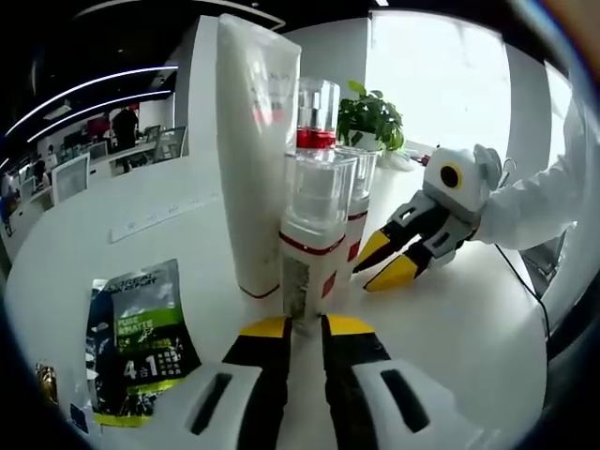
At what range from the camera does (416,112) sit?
1668 millimetres

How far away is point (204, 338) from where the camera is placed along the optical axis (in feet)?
0.374

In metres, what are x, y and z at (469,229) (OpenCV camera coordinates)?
(0.175, 0.004, 0.154)

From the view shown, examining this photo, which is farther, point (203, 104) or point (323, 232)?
point (203, 104)

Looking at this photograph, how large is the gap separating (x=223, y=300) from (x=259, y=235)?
0.090 m

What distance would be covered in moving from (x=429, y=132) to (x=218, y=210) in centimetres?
228.2

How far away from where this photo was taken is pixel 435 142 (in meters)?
1.671

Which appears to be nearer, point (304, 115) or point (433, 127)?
point (304, 115)

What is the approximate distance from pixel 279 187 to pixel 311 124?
60 mm

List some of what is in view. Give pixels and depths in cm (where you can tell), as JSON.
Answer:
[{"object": "green-and-black sachet", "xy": [141, 342]}, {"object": "white table", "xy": [469, 328]}, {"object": "clear-capped pump bottle", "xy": [314, 248]}, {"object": "red-collared bottle", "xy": [315, 117], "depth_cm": 11.9}, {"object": "tall white tube", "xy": [255, 150], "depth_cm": 7.8}]

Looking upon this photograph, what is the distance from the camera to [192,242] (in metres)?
0.215

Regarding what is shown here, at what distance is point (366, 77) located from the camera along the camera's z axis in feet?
6.002

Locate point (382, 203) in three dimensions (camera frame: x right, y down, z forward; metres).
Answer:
(0.154, -0.042, 0.365)

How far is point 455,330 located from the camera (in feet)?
0.401

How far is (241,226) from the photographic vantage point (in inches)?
3.83

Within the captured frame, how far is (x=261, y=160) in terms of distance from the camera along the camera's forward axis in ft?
0.267

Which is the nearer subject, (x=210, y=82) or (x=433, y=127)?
(x=433, y=127)

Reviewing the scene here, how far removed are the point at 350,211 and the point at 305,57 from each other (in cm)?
309.2
